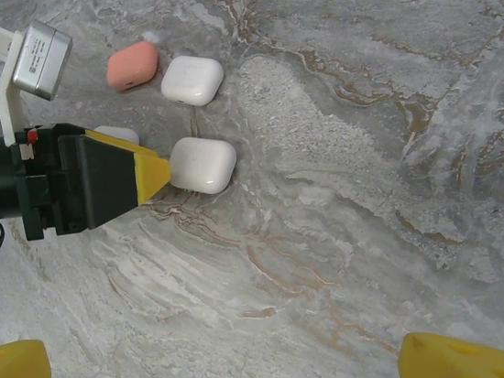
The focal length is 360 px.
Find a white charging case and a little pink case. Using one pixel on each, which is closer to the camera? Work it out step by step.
White charging case: pixel (193, 78), depth ~ 31.8 cm
Little pink case: pixel (132, 66), depth ~ 36.5 cm
Compare the depths: 31.8 < 36.5
Closer: white charging case
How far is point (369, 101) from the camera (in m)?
0.260
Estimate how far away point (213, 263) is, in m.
0.278
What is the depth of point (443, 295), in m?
0.205
